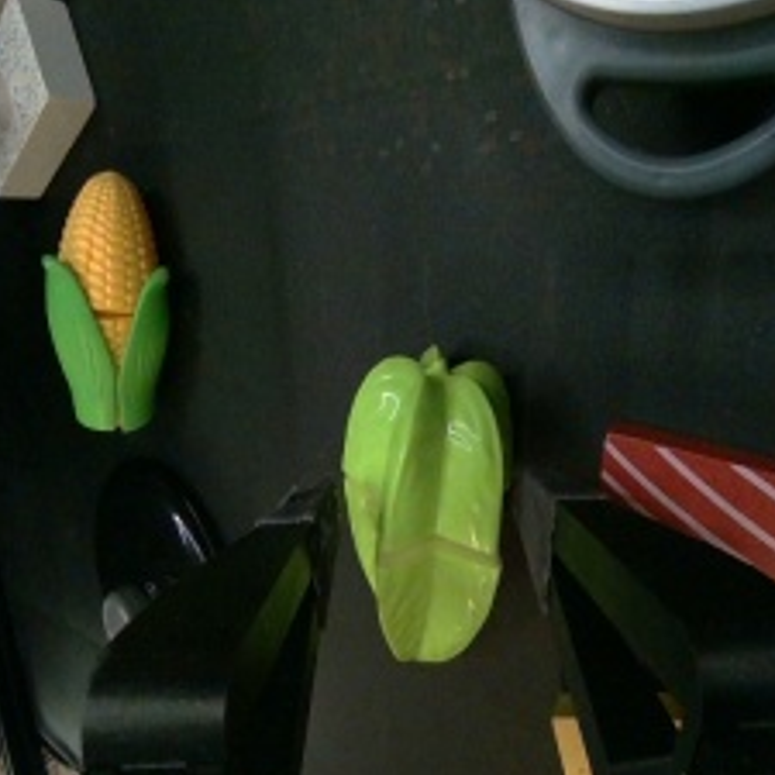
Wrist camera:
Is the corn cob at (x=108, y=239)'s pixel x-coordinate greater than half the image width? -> No
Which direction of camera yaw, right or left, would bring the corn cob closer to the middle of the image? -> Left
